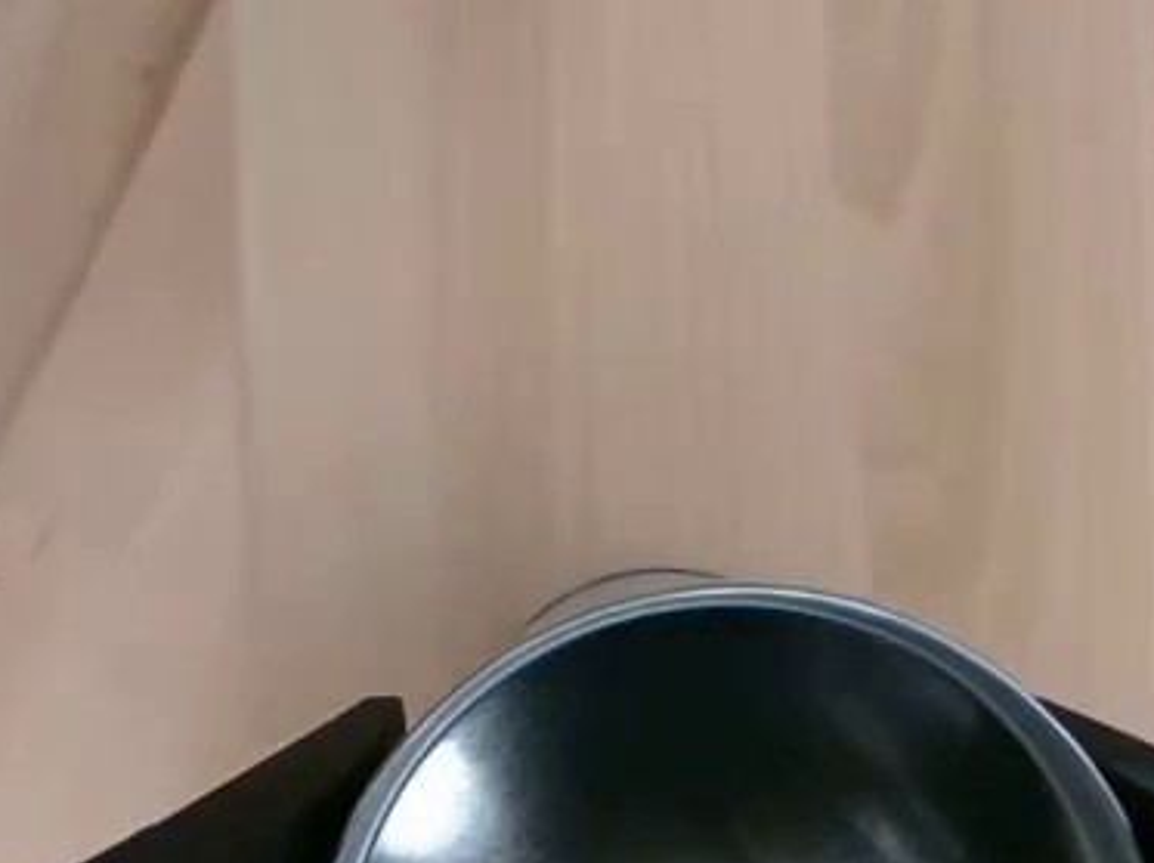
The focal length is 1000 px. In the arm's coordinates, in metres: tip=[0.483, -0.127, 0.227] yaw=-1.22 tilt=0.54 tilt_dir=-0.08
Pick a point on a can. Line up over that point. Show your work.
Can: at (734, 855)
Going straight down, the gripper lands at: (708, 735)
Gap right in the image ~ -0.006 m (measured parallel to the ground, though from here the point appears right of the landing spot)
Gap up in the image ~ -0.010 m
Image right, in the arm's axes = (cos(yaw), sin(yaw)) = (cos(-1.22), sin(-1.22)) = (0.344, -0.939)
Image up, in the arm's axes = (-sin(yaw), cos(yaw)) = (0.939, 0.344)
Move = gap right * image right + gap up * image up = -0.006 * (0.344, -0.939) + (-0.010) * (0.939, 0.344) = (-0.011, 0.002) m
Goal = tip + move = (0.483, -0.127) + (-0.011, 0.002) = (0.472, -0.125) m
Length of the move = sqrt((-0.011)**2 + 0.002**2) = 0.011 m
Lined up before the move (within 0.02 m)? 0.011 < 0.02, so yes
